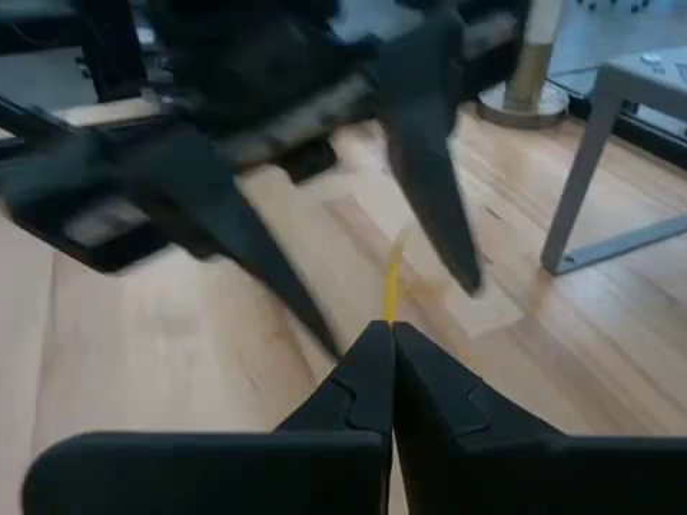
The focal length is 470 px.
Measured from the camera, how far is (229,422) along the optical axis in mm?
232

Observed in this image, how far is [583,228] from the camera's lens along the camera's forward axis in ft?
1.150

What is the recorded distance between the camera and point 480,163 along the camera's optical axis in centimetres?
43.3

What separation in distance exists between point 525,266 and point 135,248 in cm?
24.9

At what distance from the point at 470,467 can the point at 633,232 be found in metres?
0.356

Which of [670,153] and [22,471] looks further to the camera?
[670,153]

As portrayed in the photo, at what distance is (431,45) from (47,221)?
0.131 metres

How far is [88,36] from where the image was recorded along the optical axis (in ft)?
2.540

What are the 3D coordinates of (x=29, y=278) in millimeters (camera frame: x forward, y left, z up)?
(321, 216, -14)

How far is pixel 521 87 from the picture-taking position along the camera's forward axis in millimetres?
487

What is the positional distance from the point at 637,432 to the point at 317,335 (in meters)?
0.189

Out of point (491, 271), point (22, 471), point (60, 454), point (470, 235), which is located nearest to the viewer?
point (60, 454)

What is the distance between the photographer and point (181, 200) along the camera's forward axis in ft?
0.440

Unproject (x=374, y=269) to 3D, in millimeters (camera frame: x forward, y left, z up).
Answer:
(319, -21, -8)

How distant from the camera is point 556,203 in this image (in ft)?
1.239

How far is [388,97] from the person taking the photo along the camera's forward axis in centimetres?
14.0

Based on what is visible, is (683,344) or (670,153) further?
(670,153)
